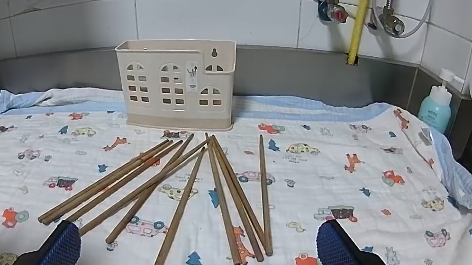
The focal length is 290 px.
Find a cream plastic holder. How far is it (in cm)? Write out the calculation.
Location: (177, 83)
Endpoints: (121, 83), (233, 85)
Size in the image = √((233 - 121)² + (85 - 83)²) = 112 px
True size ≈ 18.8 cm
Distance from the camera = focal length × true size / size in the image = 290 × 18.8 / 112 = 48.7 cm
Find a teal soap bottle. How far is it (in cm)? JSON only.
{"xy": [434, 112], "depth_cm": 40.4}
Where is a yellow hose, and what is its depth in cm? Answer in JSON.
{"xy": [356, 44], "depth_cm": 51.7}
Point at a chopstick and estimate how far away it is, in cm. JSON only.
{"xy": [195, 170], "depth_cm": 40.4}
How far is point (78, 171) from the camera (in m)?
0.412
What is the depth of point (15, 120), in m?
0.556
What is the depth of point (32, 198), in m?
0.360
